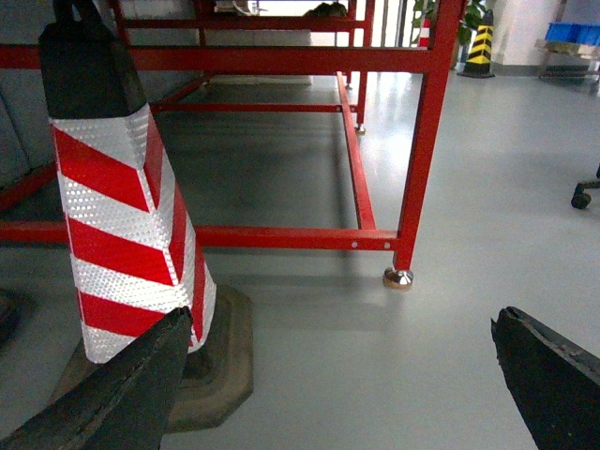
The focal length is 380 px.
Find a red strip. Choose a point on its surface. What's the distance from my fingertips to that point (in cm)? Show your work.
Where the fingertips would meet: pixel (339, 318), depth ≈ 10.1 cm
Red strip: pixel (82, 163), depth ≈ 51.4 cm
Forward = object depth - fingertip depth = 51.4 - 10.1 = 41.3 cm
Right of the fingertips ≈ -31.7 cm
Down from the fingertips ≈ -11.9 cm
Distance = √(forward² + right² + down²) = √(41.3² + (-31.7)² + (-11.9)²) = 53.4 cm
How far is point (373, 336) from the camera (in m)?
0.846
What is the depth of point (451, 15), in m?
0.648
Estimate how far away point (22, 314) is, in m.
0.898
